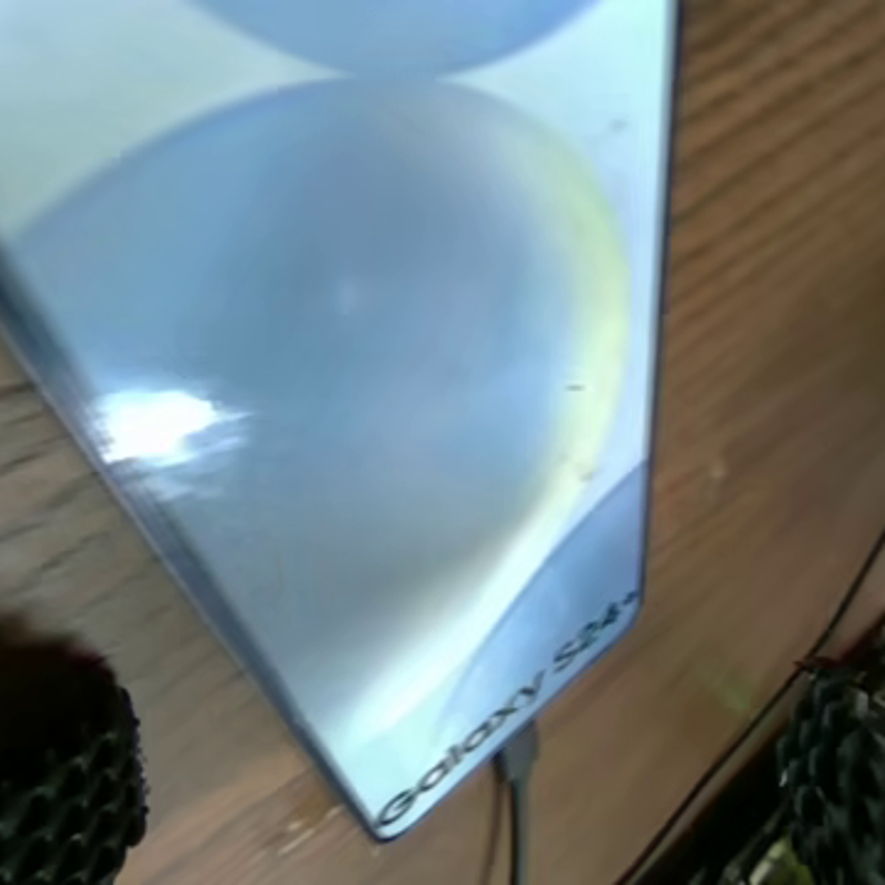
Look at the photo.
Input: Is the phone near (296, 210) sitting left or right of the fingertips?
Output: left
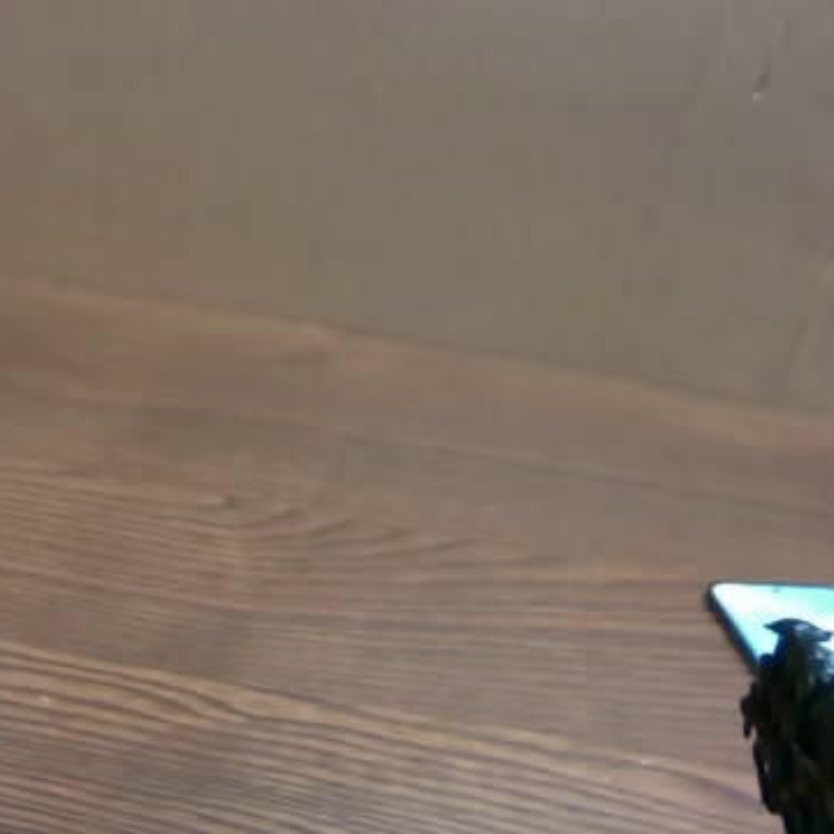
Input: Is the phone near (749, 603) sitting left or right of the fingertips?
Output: right
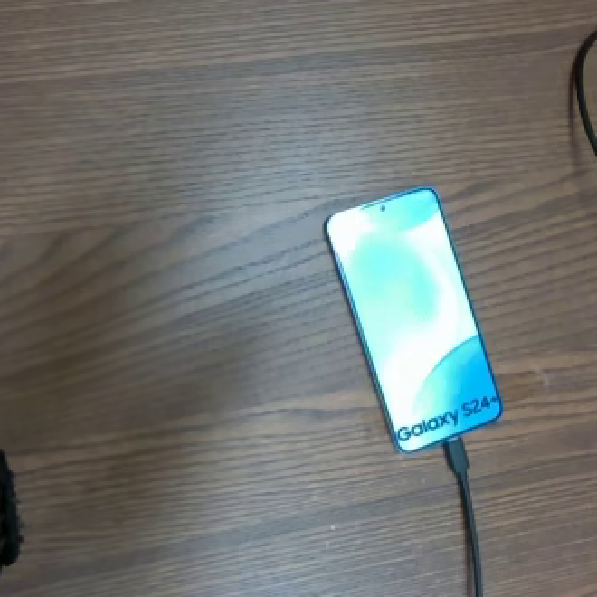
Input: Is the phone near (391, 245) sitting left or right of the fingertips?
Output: right
